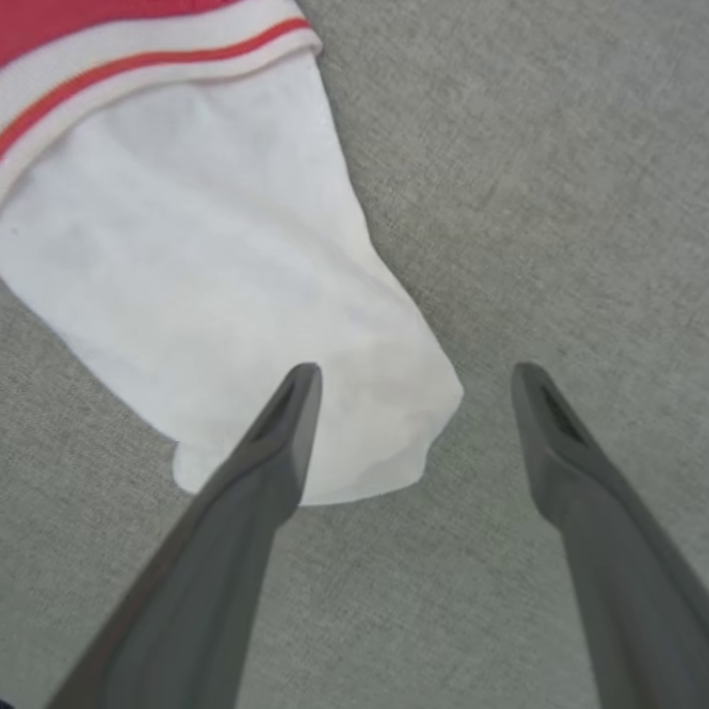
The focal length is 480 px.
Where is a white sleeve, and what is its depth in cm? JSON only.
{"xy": [182, 249], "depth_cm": 13.1}
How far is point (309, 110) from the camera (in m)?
0.13
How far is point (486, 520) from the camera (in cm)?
15.5
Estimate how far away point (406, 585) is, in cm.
15.7
